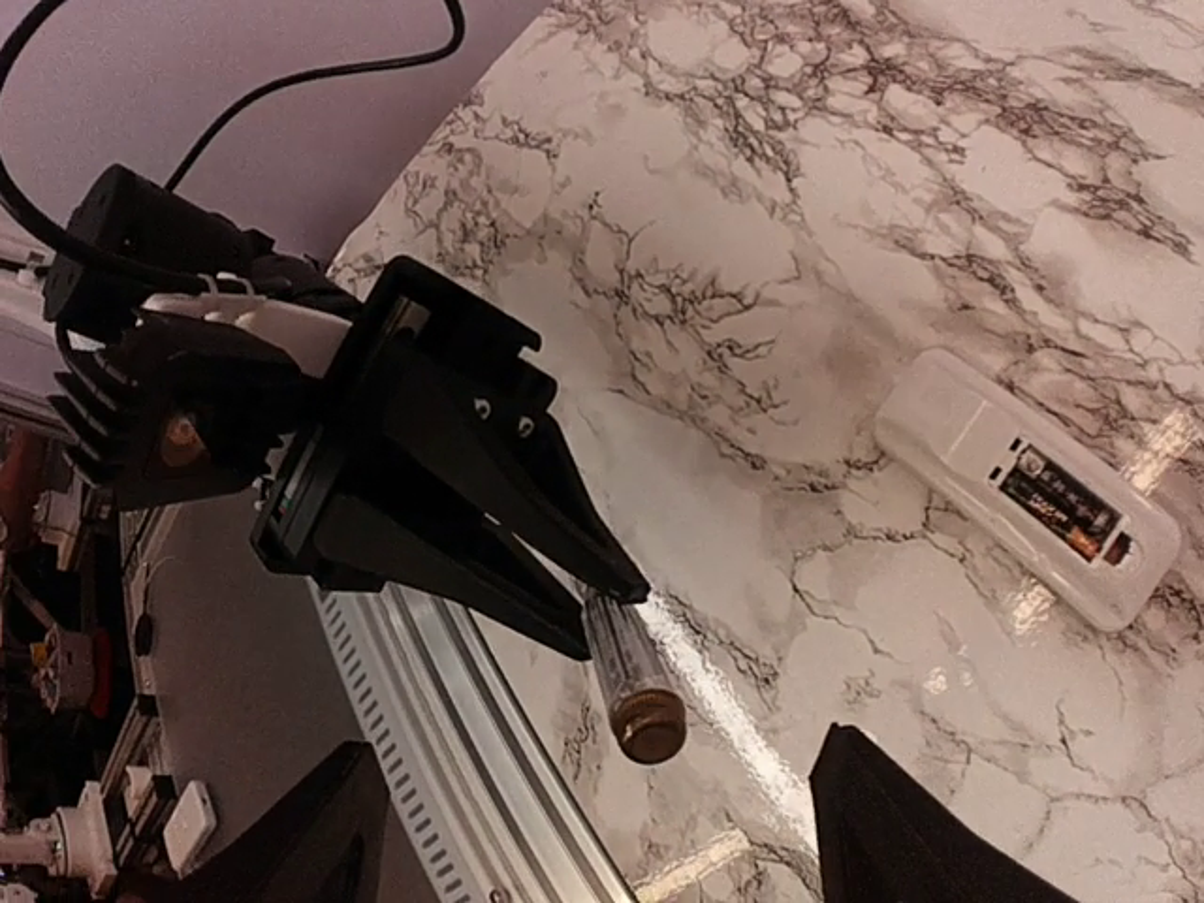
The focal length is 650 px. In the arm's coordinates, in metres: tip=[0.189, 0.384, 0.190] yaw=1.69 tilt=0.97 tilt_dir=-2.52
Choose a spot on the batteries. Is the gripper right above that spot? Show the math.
Batteries: at (1063, 505)
Going straight down, the gripper lands at: (660, 757)
Gap right in the image ~ 0.093 m
Gap up in the image ~ 0.060 m
Image right, in the arm's axes = (cos(yaw), sin(yaw)) = (cos(1.69), sin(1.69)) = (-0.119, 0.993)
Image up, in the arm's axes = (-sin(yaw), cos(yaw)) = (-0.993, -0.119)
Move = gap right * image right + gap up * image up = 0.093 * (-0.119, 0.993) + 0.060 * (-0.993, -0.119) = (-0.071, 0.085) m
Goal = tip + move = (0.189, 0.384) + (-0.071, 0.085) = (0.118, 0.469) m
Length of the move = sqrt((-0.071)**2 + 0.085**2) = 0.111 m
Lined up (within 0.02 m)? 0.111 >= 0.02, so no
